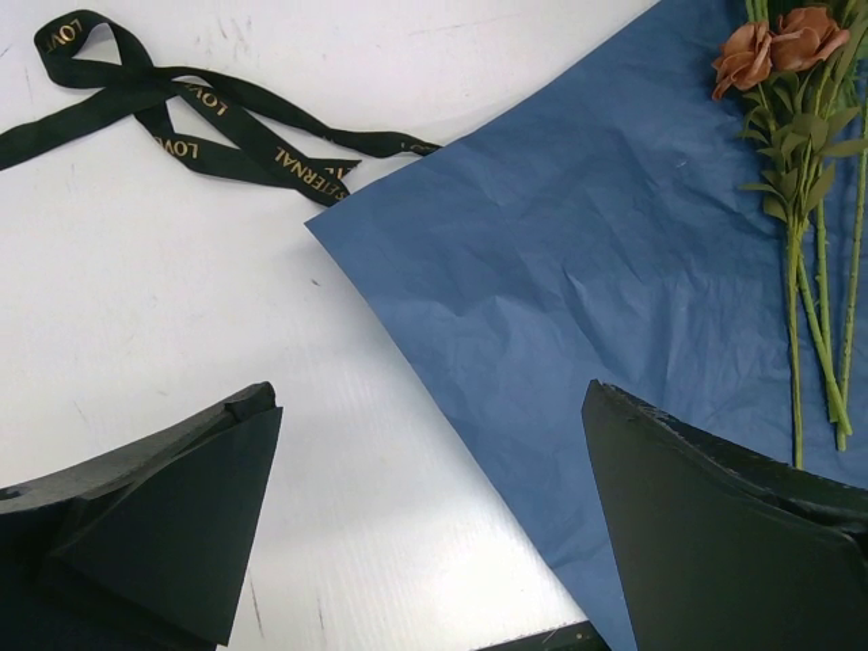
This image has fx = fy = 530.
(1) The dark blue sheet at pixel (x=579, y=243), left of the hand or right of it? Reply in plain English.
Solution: Hmm, right.
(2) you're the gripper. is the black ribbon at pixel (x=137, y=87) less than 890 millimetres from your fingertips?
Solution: Yes.
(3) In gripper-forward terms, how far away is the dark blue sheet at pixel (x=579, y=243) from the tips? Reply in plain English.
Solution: Approx. 203 millimetres.
